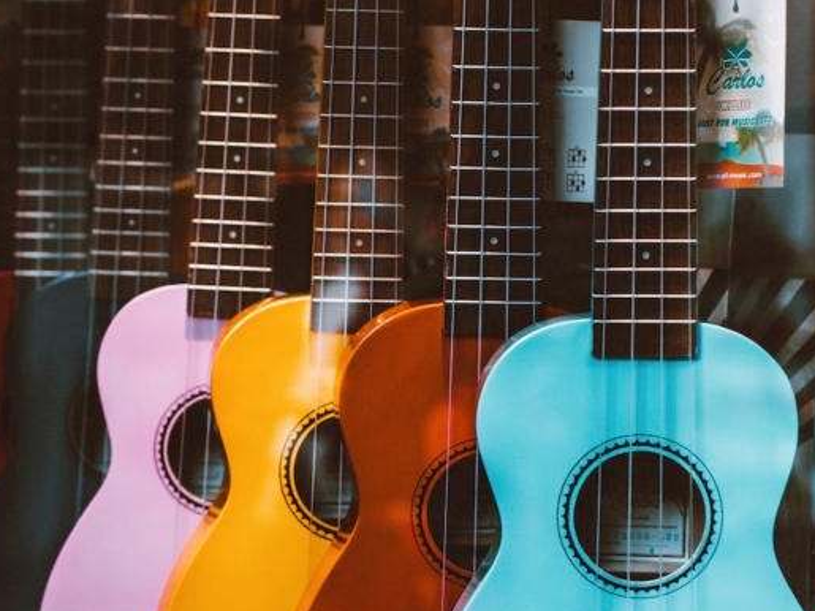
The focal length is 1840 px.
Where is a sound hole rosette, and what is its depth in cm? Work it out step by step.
Pixel: (640, 516)
Edge pixels: (562, 538), (717, 496)
Size in pixels = √((717 − 562)² + (538 − 496)²) = 161 px
True size ≈ 7.0 cm
Distance = focal length × true size ÷ size in pixels = 1840 × 7.0 ÷ 161 = 80.0 cm
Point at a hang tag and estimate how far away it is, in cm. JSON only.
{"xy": [742, 89], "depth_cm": 82.0}
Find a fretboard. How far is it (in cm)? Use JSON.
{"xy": [646, 129], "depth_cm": 79.6}
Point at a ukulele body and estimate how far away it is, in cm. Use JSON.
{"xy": [385, 578], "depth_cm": 82.3}
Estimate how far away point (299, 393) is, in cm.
85.3
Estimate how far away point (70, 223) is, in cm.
93.8
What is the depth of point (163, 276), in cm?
91.7
